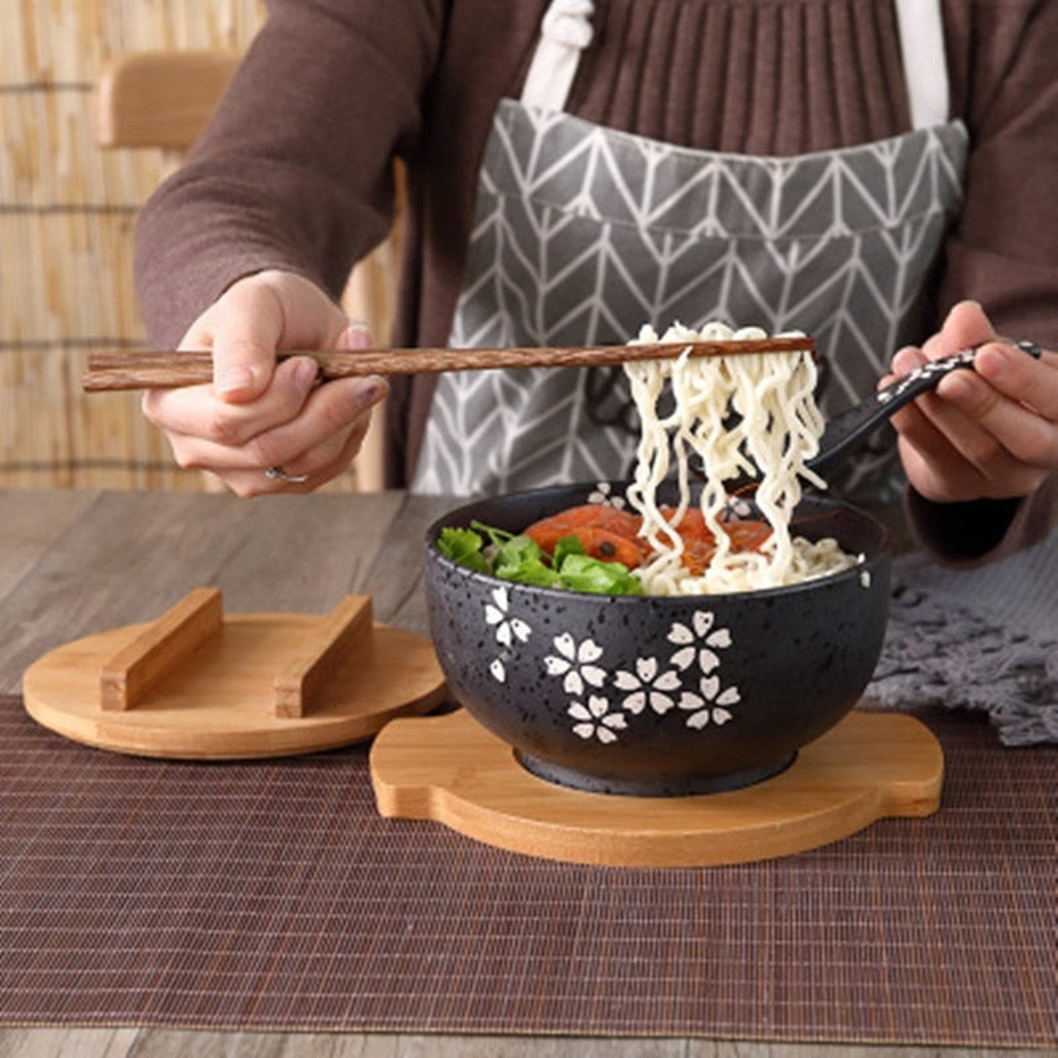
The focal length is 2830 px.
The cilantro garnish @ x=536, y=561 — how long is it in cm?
7.2cm
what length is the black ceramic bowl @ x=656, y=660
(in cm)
14.3cm
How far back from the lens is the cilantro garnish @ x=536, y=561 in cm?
96.3cm
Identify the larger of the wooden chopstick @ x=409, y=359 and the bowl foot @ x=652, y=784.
the wooden chopstick
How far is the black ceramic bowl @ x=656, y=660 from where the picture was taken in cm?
91.6cm
